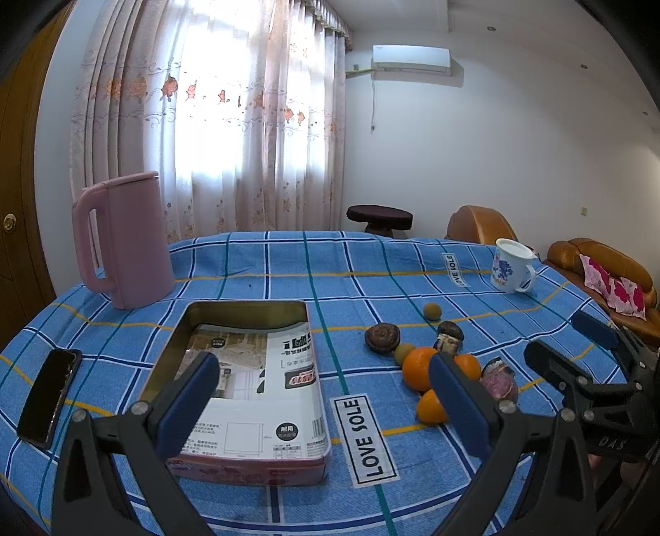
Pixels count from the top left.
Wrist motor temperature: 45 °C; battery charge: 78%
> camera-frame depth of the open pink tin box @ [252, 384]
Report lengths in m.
0.232 m
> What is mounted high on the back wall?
It is a white air conditioner.
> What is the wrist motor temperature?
45 °C.
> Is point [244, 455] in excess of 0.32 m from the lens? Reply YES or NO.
NO
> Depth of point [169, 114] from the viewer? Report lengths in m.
0.733 m
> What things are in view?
A pink pitcher, a phone, an open tin, some fruit, a mug, a covered table, curtains, an air conditioner, a stool and brown leather seats are in view.
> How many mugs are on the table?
Just one.
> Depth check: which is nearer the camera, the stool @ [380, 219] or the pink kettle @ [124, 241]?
The pink kettle
